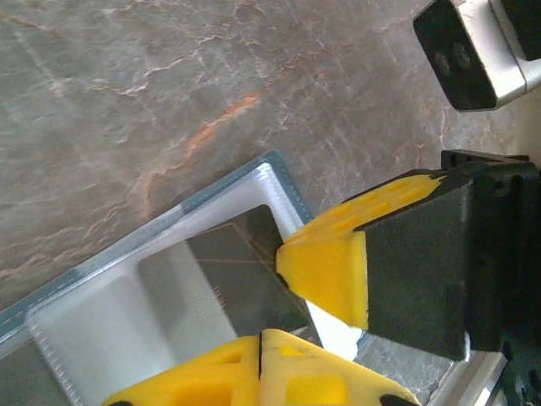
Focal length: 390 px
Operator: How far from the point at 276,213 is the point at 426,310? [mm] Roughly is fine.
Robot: The estimated distance from the point at 276,213 to the point at 426,310 is 75 mm.
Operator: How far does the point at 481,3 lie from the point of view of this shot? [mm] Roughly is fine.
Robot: Along the camera's viewing axis, the point at 481,3 is 119 mm out.
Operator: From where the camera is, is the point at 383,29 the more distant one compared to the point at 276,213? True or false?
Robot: true
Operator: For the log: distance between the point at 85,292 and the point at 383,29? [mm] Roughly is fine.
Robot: The direct distance between the point at 85,292 and the point at 383,29 works out to 279 mm.
